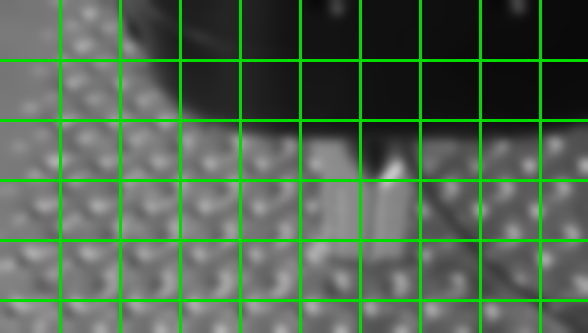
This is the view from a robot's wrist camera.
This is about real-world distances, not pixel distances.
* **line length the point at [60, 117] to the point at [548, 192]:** 191 mm
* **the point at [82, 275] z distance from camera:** 286 mm
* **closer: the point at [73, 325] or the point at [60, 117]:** the point at [73, 325]
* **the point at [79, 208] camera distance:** 302 mm
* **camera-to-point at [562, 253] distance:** 280 mm
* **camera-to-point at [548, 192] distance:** 296 mm
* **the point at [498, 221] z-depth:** 289 mm
